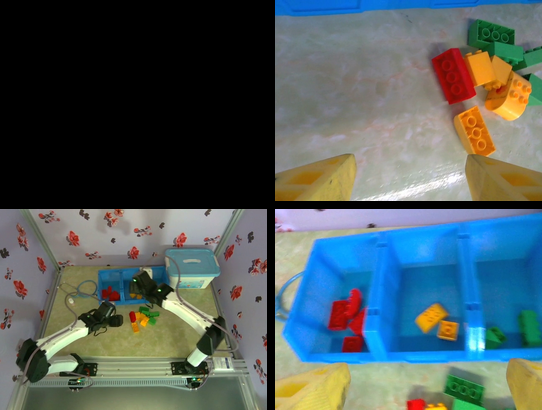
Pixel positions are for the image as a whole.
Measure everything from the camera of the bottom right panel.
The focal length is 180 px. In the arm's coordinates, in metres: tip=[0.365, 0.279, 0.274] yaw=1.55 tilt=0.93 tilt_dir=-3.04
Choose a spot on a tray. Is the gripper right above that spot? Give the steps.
Tray: pixel (423, 354)
Spot straight below the gripper: (451, 385)
Offset right in the image: about -0.041 m
Offset up in the image: about 0.046 m
Image right, in the arm's axes = (cos(yaw), sin(yaw)) = (cos(1.55), sin(1.55)) = (0.021, 1.000)
Image up, in the arm's axes = (-sin(yaw), cos(yaw)) = (-1.000, 0.021)
Move = offset right * image right + offset up * image up = -0.041 * (0.021, 1.000) + 0.046 * (-1.000, 0.021) = (-0.047, -0.040) m
New position = tip + move = (0.365, 0.279) + (-0.047, -0.040) = (0.318, 0.239) m
Length of the move = sqrt((-0.047)^2 + (-0.040)^2) = 0.062 m
Lined up (within 0.02 m)? 0.062 >= 0.02, so no
